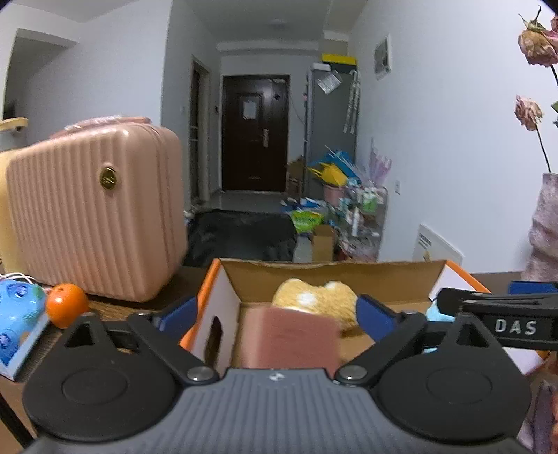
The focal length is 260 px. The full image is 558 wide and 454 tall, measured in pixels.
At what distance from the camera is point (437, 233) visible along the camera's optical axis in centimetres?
110.4

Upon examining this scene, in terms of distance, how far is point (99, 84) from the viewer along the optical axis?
1991 mm

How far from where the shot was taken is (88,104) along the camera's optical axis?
2.063 m

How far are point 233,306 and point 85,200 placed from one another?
0.742ft

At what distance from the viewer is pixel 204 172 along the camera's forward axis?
374.2cm

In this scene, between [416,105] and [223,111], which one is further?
[223,111]

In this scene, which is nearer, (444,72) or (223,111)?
(444,72)

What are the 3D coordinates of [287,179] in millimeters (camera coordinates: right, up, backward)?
(174, 938, -4485)

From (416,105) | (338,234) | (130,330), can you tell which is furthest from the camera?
(338,234)

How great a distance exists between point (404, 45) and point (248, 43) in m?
3.210

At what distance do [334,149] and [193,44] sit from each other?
7.400 ft

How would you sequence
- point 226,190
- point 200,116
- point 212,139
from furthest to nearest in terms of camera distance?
point 226,190 → point 212,139 → point 200,116

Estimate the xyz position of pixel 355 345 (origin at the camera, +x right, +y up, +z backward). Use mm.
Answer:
(87, -126, -267)

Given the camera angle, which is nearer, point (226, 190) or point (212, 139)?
point (212, 139)

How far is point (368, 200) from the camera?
1697mm

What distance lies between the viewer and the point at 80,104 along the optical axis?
80.82 inches

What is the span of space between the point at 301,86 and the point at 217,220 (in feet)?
12.468

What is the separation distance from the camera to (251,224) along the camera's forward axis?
1104 mm

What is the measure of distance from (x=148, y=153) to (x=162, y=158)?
33 mm

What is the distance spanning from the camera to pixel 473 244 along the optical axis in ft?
2.671

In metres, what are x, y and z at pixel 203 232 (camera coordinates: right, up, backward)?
(-0.333, 0.006, -1.146)

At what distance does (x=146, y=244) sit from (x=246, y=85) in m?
4.529

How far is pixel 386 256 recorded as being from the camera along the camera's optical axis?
1.756 m
